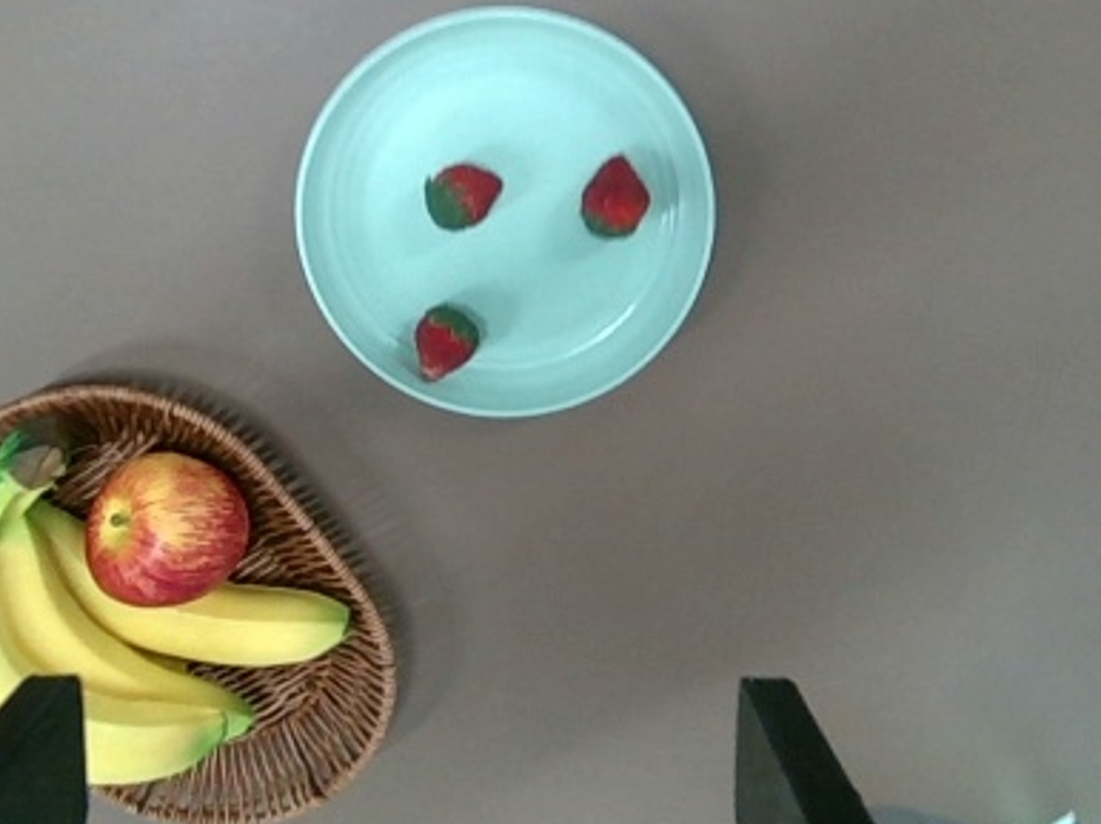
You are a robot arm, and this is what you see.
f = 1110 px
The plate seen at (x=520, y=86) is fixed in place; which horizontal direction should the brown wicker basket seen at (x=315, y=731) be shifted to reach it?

right

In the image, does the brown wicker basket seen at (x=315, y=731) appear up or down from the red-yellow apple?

down

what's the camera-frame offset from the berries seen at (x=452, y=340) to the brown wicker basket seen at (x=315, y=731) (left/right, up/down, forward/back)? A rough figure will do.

left: 3 inches, down: 9 inches and forward: 3 inches

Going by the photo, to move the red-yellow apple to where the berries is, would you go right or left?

right

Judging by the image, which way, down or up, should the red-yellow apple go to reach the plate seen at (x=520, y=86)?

up

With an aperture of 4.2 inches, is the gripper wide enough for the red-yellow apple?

yep

